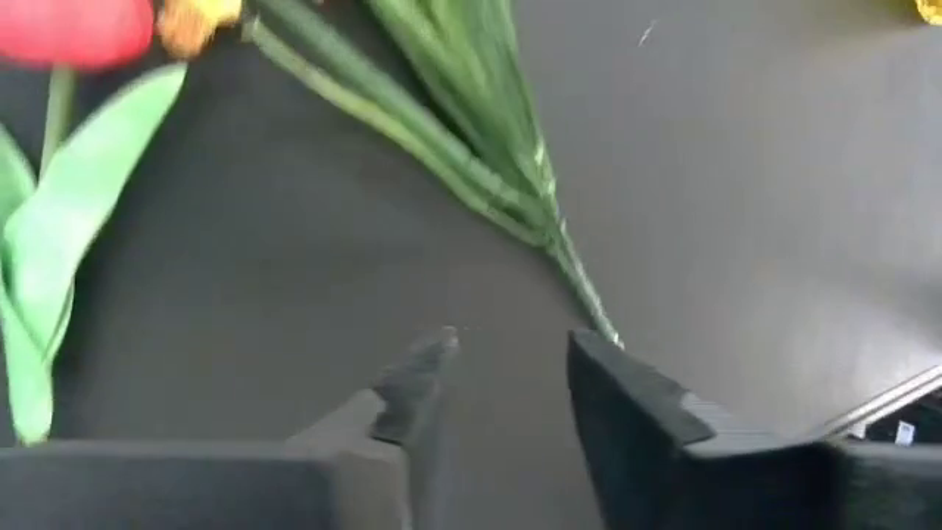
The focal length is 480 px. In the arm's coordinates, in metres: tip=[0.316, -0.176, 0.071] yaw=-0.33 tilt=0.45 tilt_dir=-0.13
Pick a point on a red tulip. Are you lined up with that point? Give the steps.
Red tulip: at (80, 34)
Spot straight below the gripper: (409, 270)
Error right in the picture ≈ -0.081 m
Error up in the picture ≈ 0.070 m
Picture right, in the arm's axes = (cos(yaw), sin(yaw)) = (cos(-0.33), sin(-0.33)) = (0.946, -0.324)
Picture up, in the arm's axes = (-sin(yaw), cos(yaw)) = (0.324, 0.946)
Move = error right * picture right + error up * picture up = -0.081 * (0.946, -0.324) + 0.070 * (0.324, 0.946) = (-0.054, 0.092) m
Goal = tip + move = (0.316, -0.176) + (-0.054, 0.092) = (0.262, -0.084) m
Distance to move = sqrt((-0.054)^2 + 0.092^2) = 0.107 m
Lined up (within 0.02 m)? 0.107 >= 0.02, so no
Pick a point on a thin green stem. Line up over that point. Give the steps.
Thin green stem: at (64, 74)
Spot straight below the gripper: (409, 270)
Error right in the picture ≈ -0.089 m
Error up in the picture ≈ 0.063 m
Picture right, in the arm's axes = (cos(yaw), sin(yaw)) = (cos(-0.33), sin(-0.33)) = (0.946, -0.324)
Picture up, in the arm's axes = (-sin(yaw), cos(yaw)) = (0.324, 0.946)
Move = error right * picture right + error up * picture up = -0.089 * (0.946, -0.324) + 0.063 * (0.324, 0.946) = (-0.064, 0.088) m
Goal = tip + move = (0.316, -0.176) + (-0.064, 0.088) = (0.252, -0.088) m
Distance to move = sqrt((-0.064)^2 + 0.088^2) = 0.109 m
Lined up already (within 0.02 m)? 0.109 >= 0.02, so no
